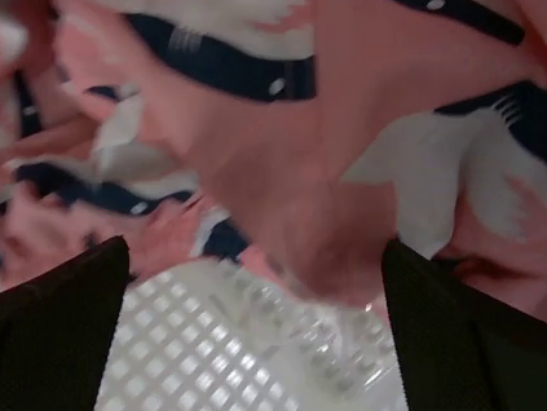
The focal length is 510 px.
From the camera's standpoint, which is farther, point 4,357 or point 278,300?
point 278,300

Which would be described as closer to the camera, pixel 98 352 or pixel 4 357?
pixel 4 357

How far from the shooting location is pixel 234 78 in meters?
0.126

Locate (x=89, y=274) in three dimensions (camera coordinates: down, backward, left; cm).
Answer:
(1.6, -11.9, 4.3)

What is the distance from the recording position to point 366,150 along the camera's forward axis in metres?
0.127

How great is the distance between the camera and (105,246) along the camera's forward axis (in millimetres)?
137

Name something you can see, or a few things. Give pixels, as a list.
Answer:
- shorts [276,124]

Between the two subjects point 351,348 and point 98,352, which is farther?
point 351,348

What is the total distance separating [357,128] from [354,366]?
0.578 feet

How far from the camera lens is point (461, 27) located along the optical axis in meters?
0.115

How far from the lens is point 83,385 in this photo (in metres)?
0.116

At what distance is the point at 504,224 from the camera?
5.17 inches

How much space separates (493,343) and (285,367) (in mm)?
213

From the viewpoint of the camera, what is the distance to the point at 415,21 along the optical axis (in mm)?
116

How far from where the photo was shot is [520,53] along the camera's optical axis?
4.59 inches

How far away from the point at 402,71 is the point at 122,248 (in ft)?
0.291

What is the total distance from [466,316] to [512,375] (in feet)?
0.069

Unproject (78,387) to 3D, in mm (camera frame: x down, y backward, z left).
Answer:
(40, -113, 43)
